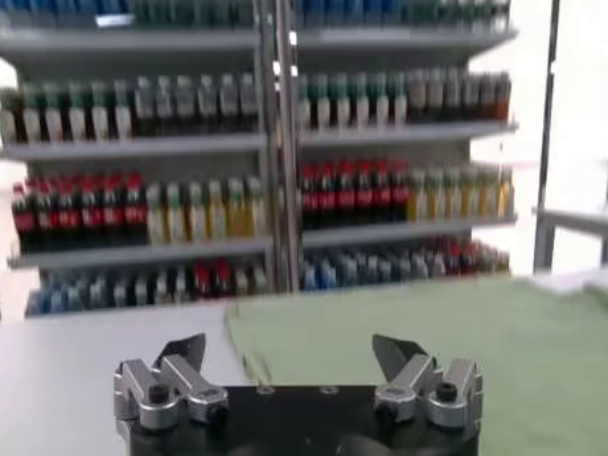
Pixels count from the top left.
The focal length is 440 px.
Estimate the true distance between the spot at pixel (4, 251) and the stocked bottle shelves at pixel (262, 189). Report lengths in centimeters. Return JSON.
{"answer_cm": 118}
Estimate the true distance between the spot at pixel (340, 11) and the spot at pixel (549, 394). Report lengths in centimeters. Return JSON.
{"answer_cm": 123}
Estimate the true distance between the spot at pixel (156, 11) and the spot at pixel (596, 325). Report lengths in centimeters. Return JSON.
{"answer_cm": 123}
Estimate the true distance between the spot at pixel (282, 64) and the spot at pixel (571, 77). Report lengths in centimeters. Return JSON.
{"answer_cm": 182}
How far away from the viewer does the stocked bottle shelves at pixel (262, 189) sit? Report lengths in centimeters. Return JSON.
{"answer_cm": 146}
